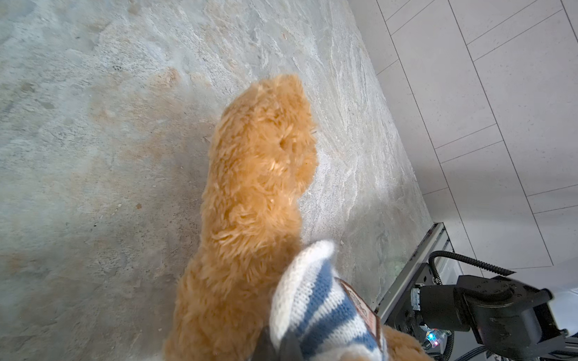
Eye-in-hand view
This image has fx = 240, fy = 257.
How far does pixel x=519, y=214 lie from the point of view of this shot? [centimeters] 56.1 centimeters
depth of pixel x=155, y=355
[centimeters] 14.4 centimeters
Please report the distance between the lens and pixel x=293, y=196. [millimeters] 132 millimeters
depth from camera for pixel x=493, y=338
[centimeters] 28.4 centimeters
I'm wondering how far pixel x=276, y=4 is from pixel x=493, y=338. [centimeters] 52.9 centimeters
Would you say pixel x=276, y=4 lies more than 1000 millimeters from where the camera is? nope
